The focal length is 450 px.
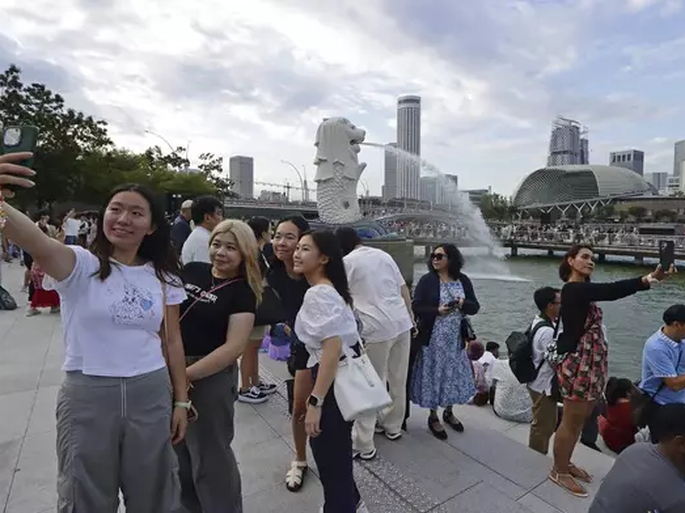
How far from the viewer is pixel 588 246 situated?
10.2ft

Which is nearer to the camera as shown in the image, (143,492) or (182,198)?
(143,492)

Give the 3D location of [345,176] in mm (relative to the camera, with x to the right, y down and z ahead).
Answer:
(91, -2499, 14051)

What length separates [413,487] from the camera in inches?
120

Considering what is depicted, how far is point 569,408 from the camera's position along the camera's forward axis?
3013mm

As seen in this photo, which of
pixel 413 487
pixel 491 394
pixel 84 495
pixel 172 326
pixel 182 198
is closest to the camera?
pixel 84 495

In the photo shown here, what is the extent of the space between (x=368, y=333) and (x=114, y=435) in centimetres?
192

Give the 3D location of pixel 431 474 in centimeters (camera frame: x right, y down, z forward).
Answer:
(63, 155, 320)

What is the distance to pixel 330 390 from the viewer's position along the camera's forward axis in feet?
7.76

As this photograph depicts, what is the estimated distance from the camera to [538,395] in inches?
143

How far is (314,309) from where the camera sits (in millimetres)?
2363

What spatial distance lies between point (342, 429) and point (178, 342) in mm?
965

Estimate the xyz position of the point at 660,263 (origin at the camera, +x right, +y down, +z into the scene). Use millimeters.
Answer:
(1972, 44, 2745)

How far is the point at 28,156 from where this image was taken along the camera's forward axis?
158 cm

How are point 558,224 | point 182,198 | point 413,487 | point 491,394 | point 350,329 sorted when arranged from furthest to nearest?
1. point 558,224
2. point 182,198
3. point 491,394
4. point 413,487
5. point 350,329

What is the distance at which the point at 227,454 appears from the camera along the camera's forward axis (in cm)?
233

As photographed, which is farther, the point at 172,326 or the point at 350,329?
the point at 350,329

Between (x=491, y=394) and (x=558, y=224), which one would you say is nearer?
(x=491, y=394)

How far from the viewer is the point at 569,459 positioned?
10.3 feet

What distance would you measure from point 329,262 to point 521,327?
11278 millimetres

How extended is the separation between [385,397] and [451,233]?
117ft

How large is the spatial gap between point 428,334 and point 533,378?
0.90 m

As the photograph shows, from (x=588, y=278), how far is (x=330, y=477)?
2.12 m
